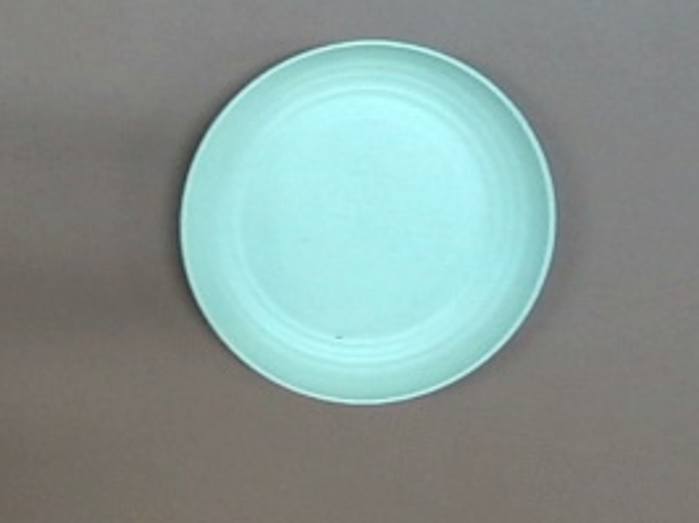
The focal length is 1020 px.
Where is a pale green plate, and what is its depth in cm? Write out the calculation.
Pixel: (369, 219)
Opposite edges: (182, 223), (553, 223)
Size in pixels = 553 - 182 = 371 px
Actual size ≈ 22.7 cm
Depth = focal length · actual size / size in pixels = 1020 · 22.7 / 371 = 62.4 cm
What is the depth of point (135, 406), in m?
0.68
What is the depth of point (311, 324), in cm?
65.0
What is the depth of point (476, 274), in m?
0.64
